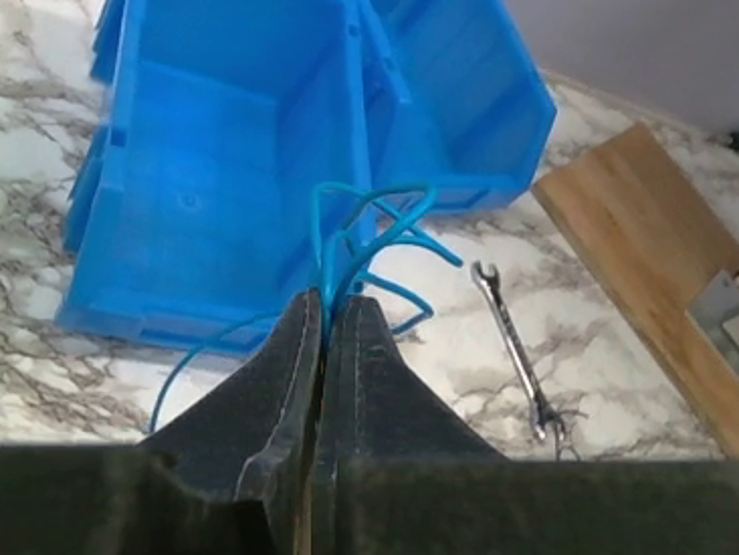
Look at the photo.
[request] how far away is the surface at (473, 485) from the camera in this shot
[reply] roughly 0.03 m
[request] Tell me the distance from the viewpoint to the surface at (733, 338).
[reply] roughly 0.73 m
[request] Along the optical axis, what's the offset from the surface at (108, 329) to the surface at (178, 83)?
[reply] roughly 0.13 m
[request] If you measured from the camera, would the surface at (425, 61) or the surface at (243, 271) be closer?
[reply] the surface at (243, 271)
[request] What's the as-the-crow-flies distance from the surface at (108, 329) to the surface at (178, 83)?
[reply] roughly 0.21 m
[request] Find the depth of the surface at (285, 39).
[reply] roughly 0.55 m
[request] For the log: distance between the surface at (243, 271) and the surface at (425, 61)?
[reply] roughly 0.29 m
[request] Determine the distance from the surface at (733, 338) to the surface at (285, 39).
[reply] roughly 0.49 m
